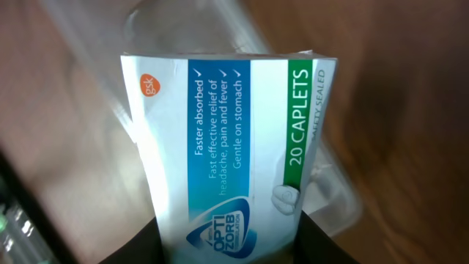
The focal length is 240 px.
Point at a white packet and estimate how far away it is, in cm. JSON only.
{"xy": [227, 109], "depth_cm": 6.1}
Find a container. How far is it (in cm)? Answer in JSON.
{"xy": [108, 28], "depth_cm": 29.6}
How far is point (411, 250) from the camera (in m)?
0.289
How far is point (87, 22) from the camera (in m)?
0.298
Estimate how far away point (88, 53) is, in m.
0.303
